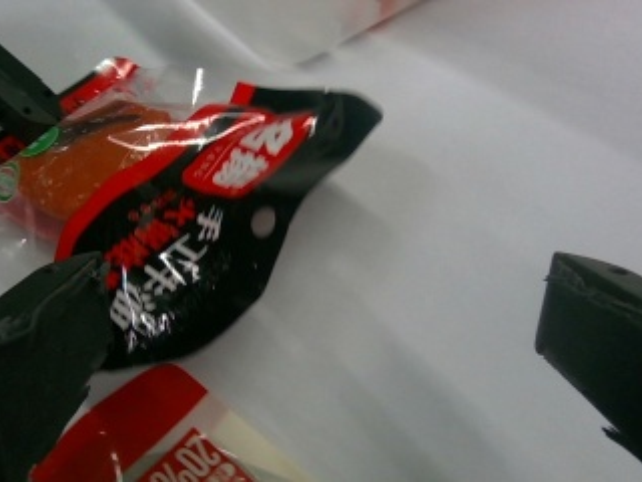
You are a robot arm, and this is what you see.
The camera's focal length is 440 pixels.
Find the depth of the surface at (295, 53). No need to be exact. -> around 21 cm
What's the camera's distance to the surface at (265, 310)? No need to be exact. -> around 15 cm
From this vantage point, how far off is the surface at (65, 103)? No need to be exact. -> around 18 cm
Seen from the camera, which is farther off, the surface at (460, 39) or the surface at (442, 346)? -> the surface at (460, 39)
